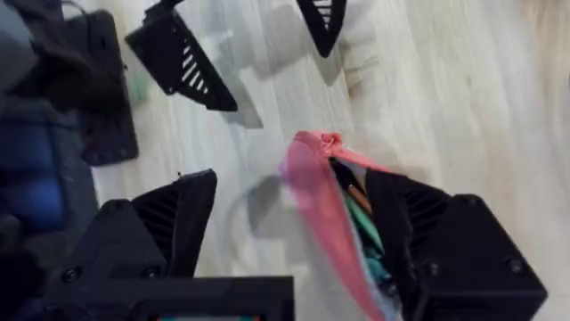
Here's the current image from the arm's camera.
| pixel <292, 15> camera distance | 420 mm |
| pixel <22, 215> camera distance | 1420 mm |
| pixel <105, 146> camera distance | 433 mm |
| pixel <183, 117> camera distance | 433 mm |
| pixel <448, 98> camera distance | 400 mm |
